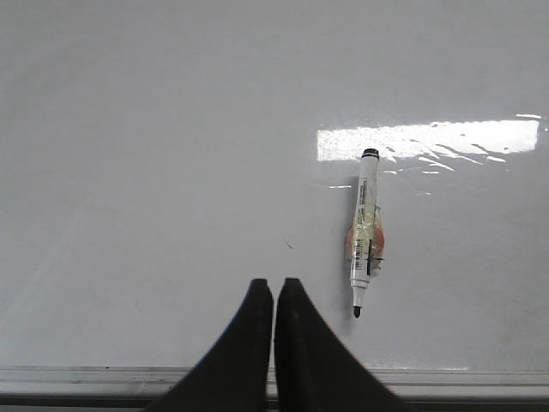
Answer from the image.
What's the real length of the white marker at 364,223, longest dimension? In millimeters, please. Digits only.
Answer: 136
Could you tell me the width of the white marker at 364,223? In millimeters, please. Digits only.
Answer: 16
